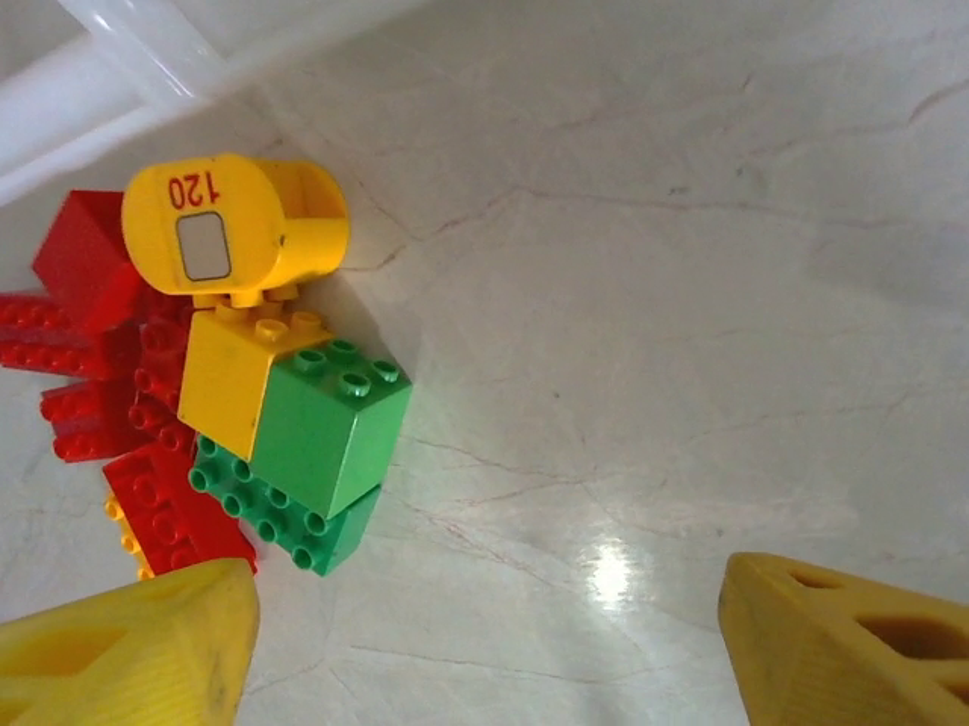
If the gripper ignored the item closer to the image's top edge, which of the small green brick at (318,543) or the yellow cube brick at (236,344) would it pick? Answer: the small green brick
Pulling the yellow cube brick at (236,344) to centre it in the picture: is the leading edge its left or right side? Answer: right
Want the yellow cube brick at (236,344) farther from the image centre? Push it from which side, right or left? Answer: right
